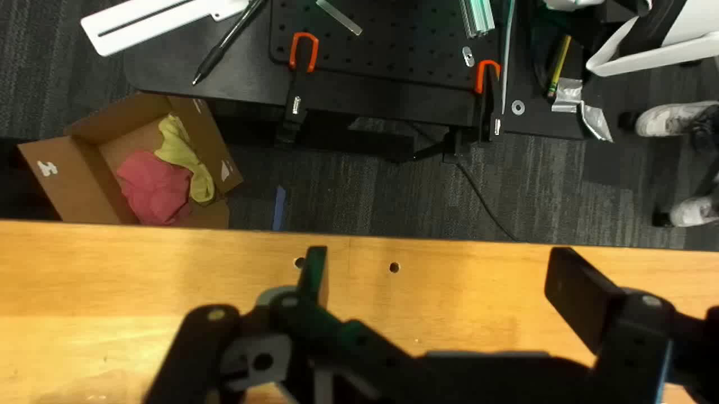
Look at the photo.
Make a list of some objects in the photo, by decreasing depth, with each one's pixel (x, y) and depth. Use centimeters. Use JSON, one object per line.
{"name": "gray sneaker", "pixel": [700, 210], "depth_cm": 151.7}
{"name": "gray sneaker", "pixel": [671, 119], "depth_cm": 149.2}
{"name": "yellow cloth", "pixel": [175, 149], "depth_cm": 115.4}
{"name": "red cloth", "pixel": [156, 190], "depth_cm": 112.9}
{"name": "cardboard box", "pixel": [76, 170], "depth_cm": 91.4}
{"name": "black pen", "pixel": [217, 53], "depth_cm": 45.5}

